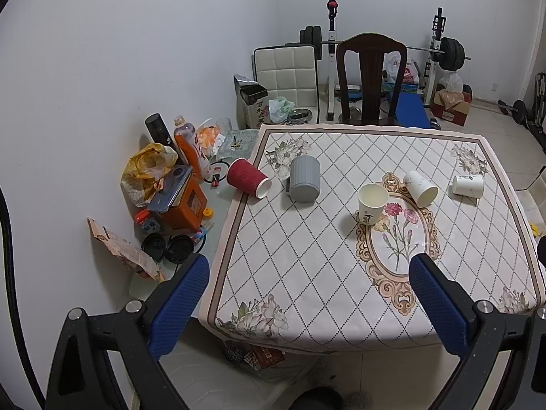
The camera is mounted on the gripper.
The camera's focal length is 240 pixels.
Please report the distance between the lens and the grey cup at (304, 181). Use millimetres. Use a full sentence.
The grey cup at (304, 181) lies at roughly 599 mm from the camera.
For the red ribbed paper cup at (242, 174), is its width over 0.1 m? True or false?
False
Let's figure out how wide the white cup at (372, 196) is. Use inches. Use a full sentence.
To fit around the white cup at (372, 196), the fingers should spread 2.4 in.
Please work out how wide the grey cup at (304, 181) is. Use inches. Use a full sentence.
The breadth of the grey cup at (304, 181) is about 3.1 in.
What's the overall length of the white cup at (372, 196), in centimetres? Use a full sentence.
Physically, the white cup at (372, 196) is about 10.0 cm in length.
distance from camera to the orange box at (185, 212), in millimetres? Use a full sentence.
The depth of the orange box at (185, 212) is 549 mm.
